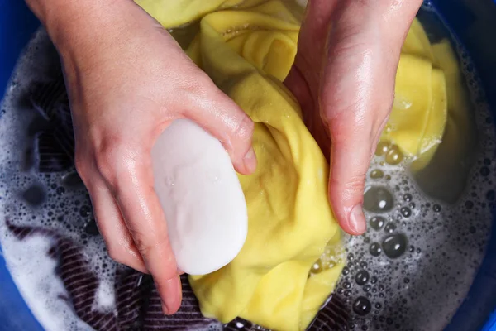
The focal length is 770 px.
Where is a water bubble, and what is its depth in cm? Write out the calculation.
Location: (378, 199)
Edge pixels: (364, 198), (393, 201)
Size in pixels = √((393 - 364)² + (201 - 198)²) = 29 px
True size ≈ 1.8 cm
Distance from the camera = focal length × true size / size in pixels = 770 × 1.8 / 29 = 47.8 cm
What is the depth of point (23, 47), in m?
0.494
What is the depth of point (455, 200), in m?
0.459
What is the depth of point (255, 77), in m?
0.387
